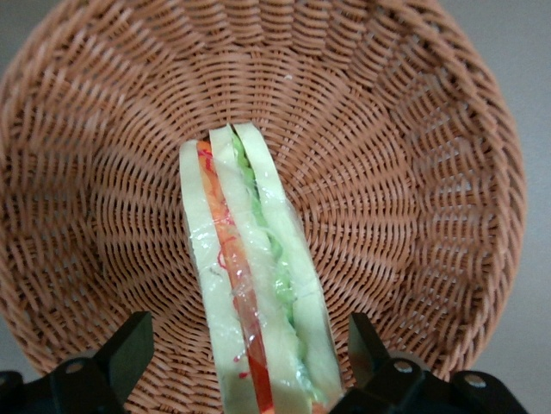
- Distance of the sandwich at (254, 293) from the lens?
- Maybe 136 millimeters.
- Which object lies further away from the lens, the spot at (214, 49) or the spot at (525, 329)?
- That's the spot at (525, 329).
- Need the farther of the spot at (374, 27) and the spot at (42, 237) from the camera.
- The spot at (42, 237).
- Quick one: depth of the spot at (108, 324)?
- I'd say 222 millimeters.
